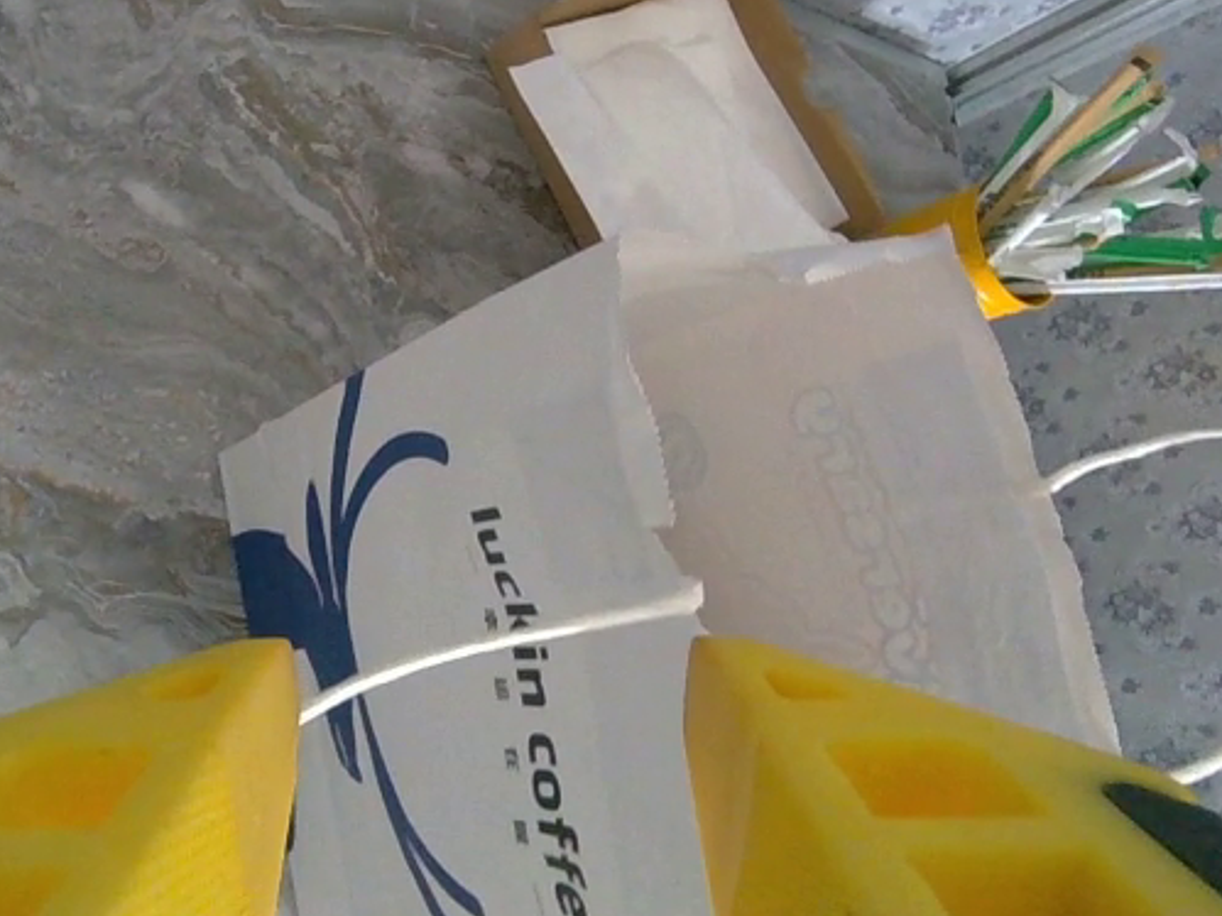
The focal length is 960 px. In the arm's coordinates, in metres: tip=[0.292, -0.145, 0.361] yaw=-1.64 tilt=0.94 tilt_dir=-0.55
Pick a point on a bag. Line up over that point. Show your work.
Bag: at (473, 488)
Spot straight below the gripper: (21, 686)
Gap right in the picture ≈ 0.073 m
Gap up in the picture ≈ 0.048 m
Picture right, in the arm's axes = (cos(yaw), sin(yaw)) = (cos(-1.64), sin(-1.64)) = (-0.069, -0.998)
Picture up, in the arm's axes = (-sin(yaw), cos(yaw)) = (0.998, -0.069)
Move = gap right × picture right + gap up × picture up = 0.073 × (-0.069, -0.998) + 0.048 × (0.998, -0.069) = (0.043, -0.076) m
Goal = tip + move = (0.292, -0.145) + (0.043, -0.076) = (0.335, -0.221) m
Length of the move = √(0.043² + (-0.076)²) = 0.087 m
Already lined up (within 0.02 m)? 0.087 ≥ 0.02, so no
